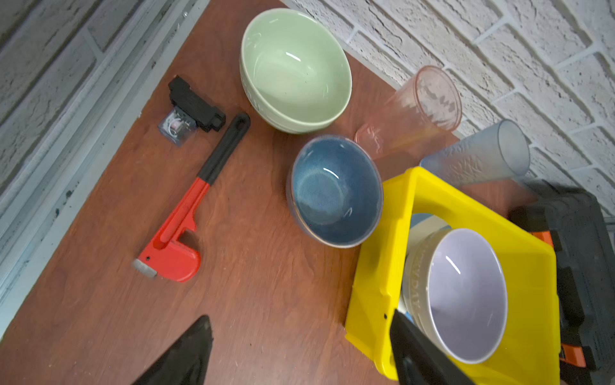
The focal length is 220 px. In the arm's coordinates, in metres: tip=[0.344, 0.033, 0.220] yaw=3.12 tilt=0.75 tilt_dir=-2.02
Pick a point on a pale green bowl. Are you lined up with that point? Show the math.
Pale green bowl: at (293, 66)
Going straight down, the gripper lands at: (242, 273)
Offset right in the picture ≈ 0.064 m
Offset up in the picture ≈ 0.304 m
Picture right, in the arm's axes = (cos(yaw), sin(yaw)) = (cos(3.12), sin(3.12)) = (-1.000, 0.022)
Picture up, in the arm's axes = (-sin(yaw), cos(yaw)) = (-0.022, -1.000)
Move = offset right × picture right + offset up × picture up = 0.064 × (-1.000, 0.022) + 0.304 × (-0.022, -1.000) = (-0.071, -0.303) m
New position = tip + move = (0.344, 0.033) + (-0.071, -0.303) = (0.273, -0.270) m
Length of the move = √((-0.071)² + (-0.303)²) = 0.311 m
Lined up (within 0.02 m)? 0.311 ≥ 0.02, so no
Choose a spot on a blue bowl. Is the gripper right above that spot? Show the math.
Blue bowl: at (334, 183)
Going straight down, the gripper lands at: (242, 273)
Offset right in the picture ≈ 0.138 m
Offset up in the picture ≈ 0.126 m
Picture right, in the arm's axes = (cos(yaw), sin(yaw)) = (cos(3.12), sin(3.12)) = (-1.000, 0.022)
Picture up, in the arm's axes = (-sin(yaw), cos(yaw)) = (-0.022, -1.000)
Move = offset right × picture right + offset up × picture up = 0.138 × (-1.000, 0.022) + 0.126 × (-0.022, -1.000) = (-0.141, -0.123) m
New position = tip + move = (0.344, 0.033) + (-0.141, -0.123) = (0.203, -0.090) m
Length of the move = √((-0.141)² + (-0.123)²) = 0.187 m
Lined up (within 0.02 m)? 0.187 ≥ 0.02, so no
